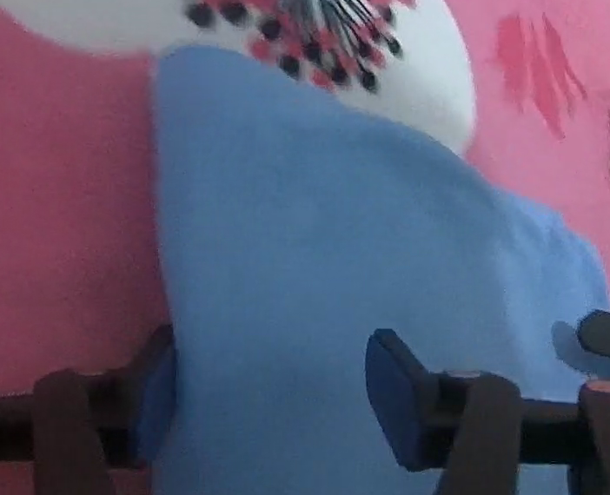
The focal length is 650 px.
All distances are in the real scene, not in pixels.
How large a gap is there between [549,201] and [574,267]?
53 millimetres

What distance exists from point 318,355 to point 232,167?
0.051 m

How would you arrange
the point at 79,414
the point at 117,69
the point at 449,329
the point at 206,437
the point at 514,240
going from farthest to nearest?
the point at 514,240 > the point at 449,329 > the point at 117,69 > the point at 206,437 > the point at 79,414

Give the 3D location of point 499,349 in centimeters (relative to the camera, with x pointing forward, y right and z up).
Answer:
(21.9, 6.8, -3.7)

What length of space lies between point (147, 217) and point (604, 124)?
396mm

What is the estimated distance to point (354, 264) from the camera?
17.9 cm

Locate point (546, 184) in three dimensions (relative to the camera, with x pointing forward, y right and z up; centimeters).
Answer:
(33.7, 13.3, 3.3)

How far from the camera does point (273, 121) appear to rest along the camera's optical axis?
0.557ft

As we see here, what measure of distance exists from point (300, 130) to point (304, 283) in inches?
1.76

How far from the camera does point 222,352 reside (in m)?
0.144

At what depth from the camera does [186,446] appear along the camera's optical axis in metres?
0.135

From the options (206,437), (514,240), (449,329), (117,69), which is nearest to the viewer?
(206,437)

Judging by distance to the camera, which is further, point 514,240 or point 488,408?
point 514,240

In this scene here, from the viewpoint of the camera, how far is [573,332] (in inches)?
10.82

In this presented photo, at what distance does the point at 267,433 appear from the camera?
0.144 m

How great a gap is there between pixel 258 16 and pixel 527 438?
0.550 ft

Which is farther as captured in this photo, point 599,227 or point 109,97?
point 599,227

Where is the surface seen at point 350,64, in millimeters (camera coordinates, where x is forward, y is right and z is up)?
(237, 18, 69)

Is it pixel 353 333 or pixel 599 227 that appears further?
pixel 599 227

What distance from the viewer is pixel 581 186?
0.376 m

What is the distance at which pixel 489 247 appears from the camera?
0.755 feet

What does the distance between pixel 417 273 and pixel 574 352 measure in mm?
119

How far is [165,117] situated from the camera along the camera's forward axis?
156mm
